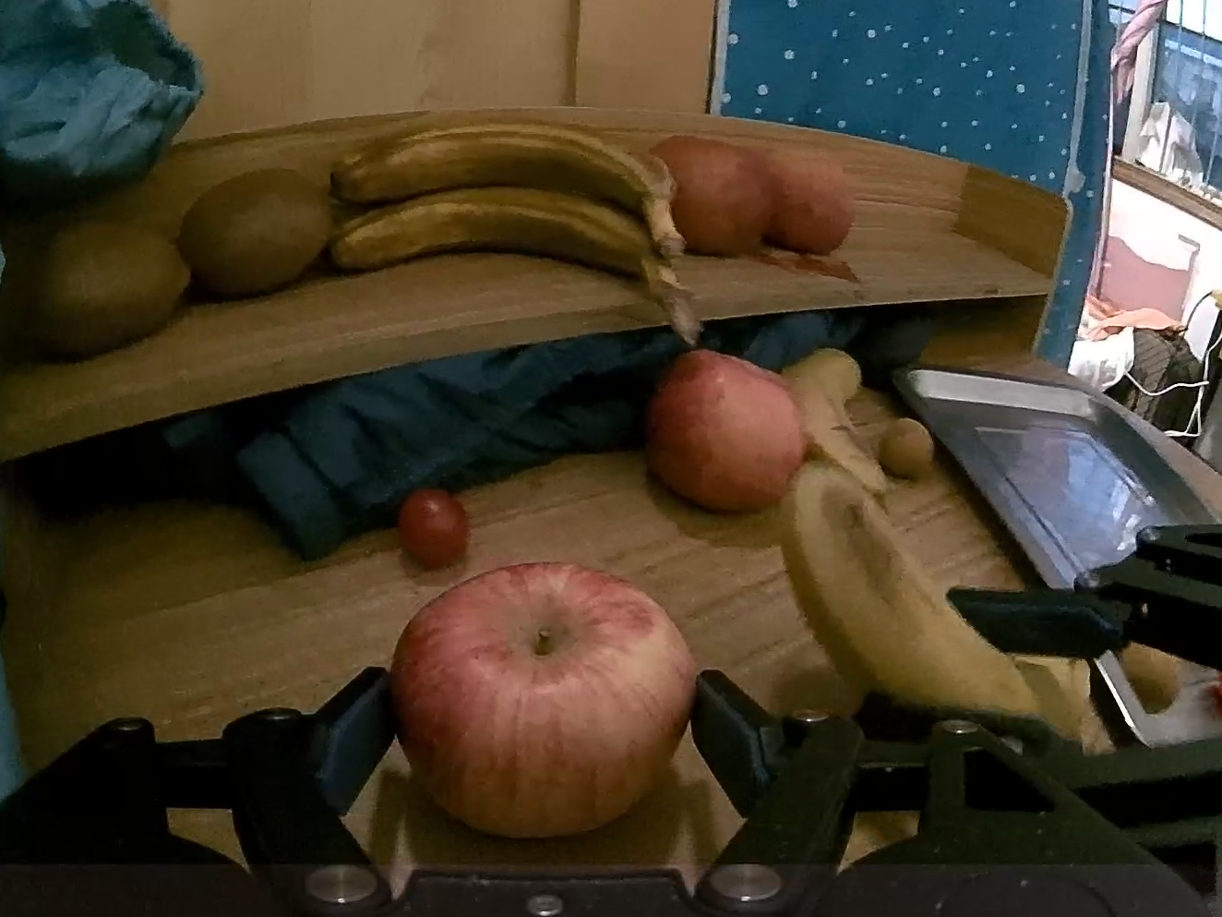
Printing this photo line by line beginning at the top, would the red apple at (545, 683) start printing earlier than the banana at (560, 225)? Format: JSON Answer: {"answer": "no"}
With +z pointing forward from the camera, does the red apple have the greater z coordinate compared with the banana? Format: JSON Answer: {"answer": "no"}
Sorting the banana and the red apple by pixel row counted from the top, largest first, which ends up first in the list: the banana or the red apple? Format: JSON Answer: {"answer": "the red apple"}
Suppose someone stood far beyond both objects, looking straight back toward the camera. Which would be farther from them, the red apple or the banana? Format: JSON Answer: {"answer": "the red apple"}
